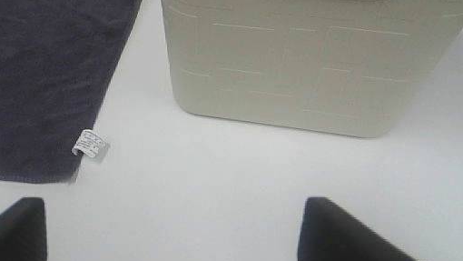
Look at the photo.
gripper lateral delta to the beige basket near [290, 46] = 3.6 inches to the right.
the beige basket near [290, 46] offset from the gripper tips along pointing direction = 9.1 inches.
